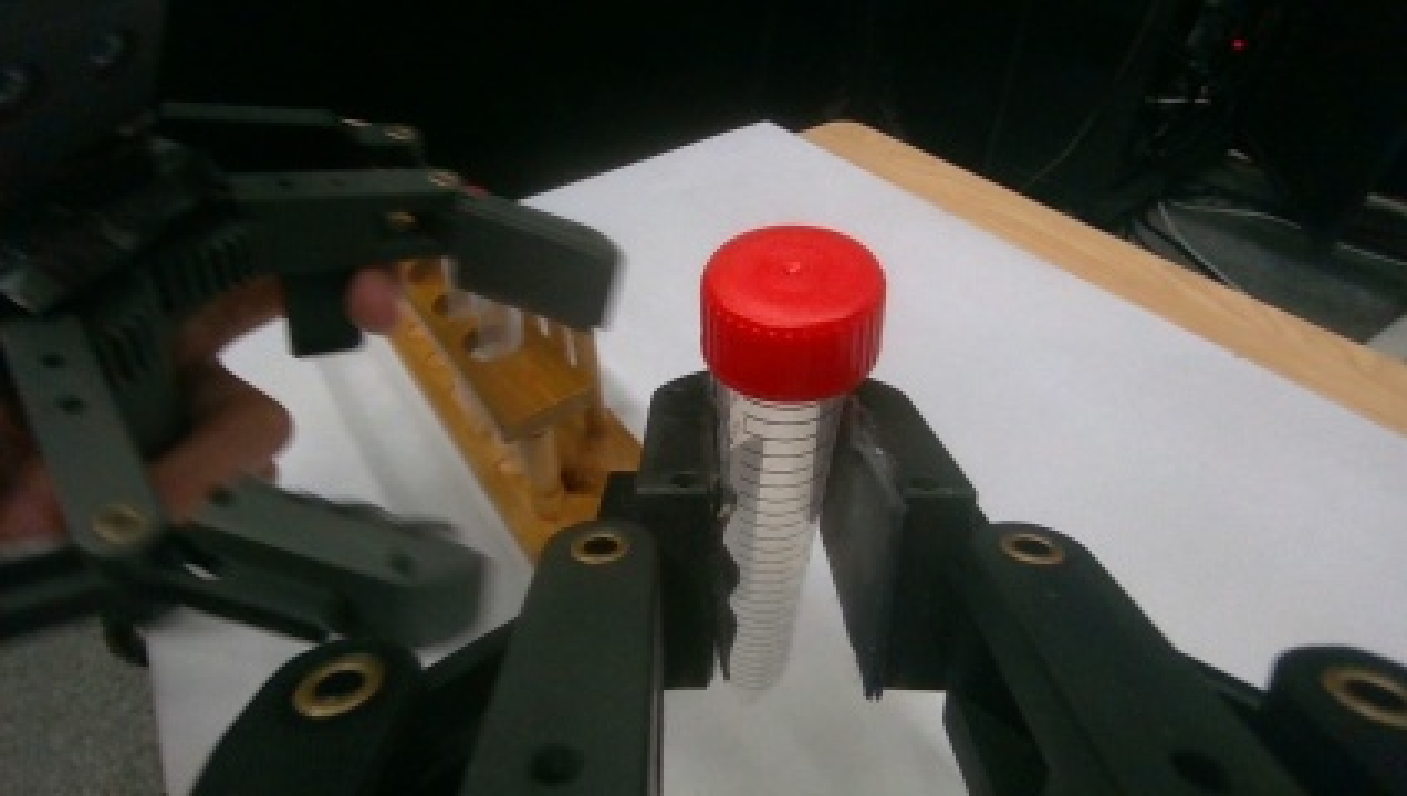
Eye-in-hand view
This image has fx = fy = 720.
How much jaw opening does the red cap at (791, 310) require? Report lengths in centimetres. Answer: 1.7 cm
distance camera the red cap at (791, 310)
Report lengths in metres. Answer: 0.065 m
